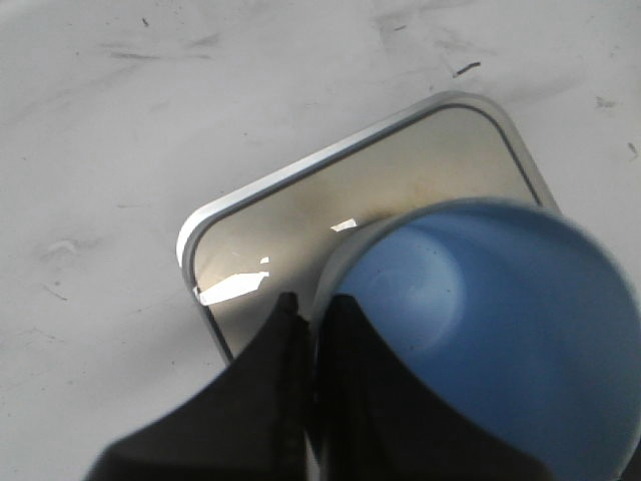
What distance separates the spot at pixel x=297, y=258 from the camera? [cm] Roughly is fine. 19 cm
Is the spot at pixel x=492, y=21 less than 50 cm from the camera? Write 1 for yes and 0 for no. 1
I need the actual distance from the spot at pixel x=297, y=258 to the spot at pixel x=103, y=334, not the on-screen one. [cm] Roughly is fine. 10 cm
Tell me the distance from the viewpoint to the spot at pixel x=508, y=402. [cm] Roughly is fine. 15 cm
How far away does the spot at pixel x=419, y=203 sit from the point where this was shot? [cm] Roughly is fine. 19 cm
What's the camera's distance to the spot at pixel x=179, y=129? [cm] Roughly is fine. 23 cm
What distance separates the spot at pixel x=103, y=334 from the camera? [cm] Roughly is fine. 22 cm
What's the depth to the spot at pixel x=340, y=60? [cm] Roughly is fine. 23 cm
